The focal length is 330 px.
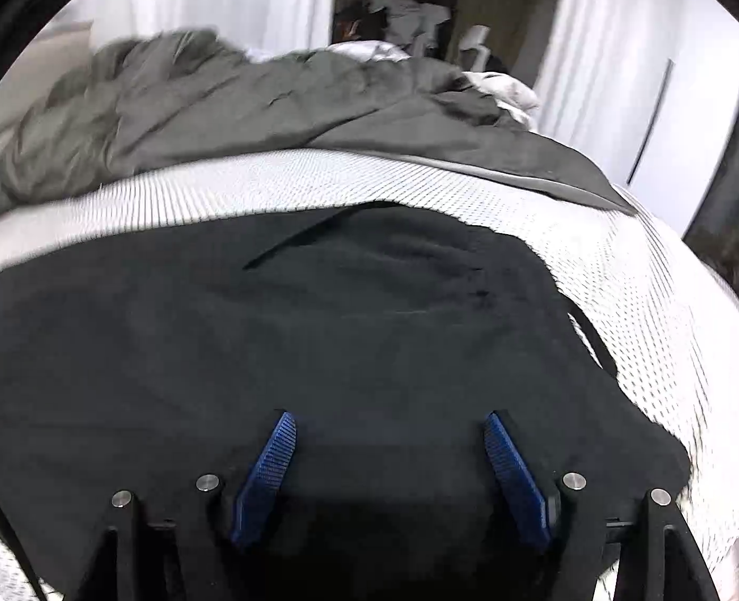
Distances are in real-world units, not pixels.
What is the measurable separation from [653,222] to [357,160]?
511 millimetres

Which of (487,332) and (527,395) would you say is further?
(487,332)

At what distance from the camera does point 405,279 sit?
19.9cm

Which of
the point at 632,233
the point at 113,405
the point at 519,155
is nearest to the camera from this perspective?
the point at 113,405

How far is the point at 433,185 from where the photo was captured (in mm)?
371

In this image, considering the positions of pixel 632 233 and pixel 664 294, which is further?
pixel 632 233

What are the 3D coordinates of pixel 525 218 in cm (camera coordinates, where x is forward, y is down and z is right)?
(34.3, -10.0, 18.0)

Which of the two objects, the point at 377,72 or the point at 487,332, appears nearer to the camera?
the point at 487,332

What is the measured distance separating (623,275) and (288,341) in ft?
1.133

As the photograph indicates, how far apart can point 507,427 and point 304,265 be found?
0.155 metres

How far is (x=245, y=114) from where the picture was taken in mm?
468

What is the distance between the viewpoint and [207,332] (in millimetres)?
162

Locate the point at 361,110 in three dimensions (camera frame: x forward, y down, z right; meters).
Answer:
(0.506, -0.337, -0.019)

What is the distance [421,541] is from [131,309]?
207 millimetres

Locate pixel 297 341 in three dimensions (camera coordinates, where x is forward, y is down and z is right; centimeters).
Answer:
(16.2, 2.0, -3.7)

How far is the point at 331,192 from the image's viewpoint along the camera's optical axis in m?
0.320

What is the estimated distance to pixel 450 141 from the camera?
0.452 m

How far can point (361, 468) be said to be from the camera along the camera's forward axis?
109 millimetres

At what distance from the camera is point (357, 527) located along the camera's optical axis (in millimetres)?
90

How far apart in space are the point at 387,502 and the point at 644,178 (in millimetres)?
2229

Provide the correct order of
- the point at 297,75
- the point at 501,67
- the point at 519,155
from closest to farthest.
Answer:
the point at 519,155 → the point at 297,75 → the point at 501,67

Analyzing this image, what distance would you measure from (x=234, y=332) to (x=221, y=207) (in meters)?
0.179

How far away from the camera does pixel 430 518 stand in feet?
0.302
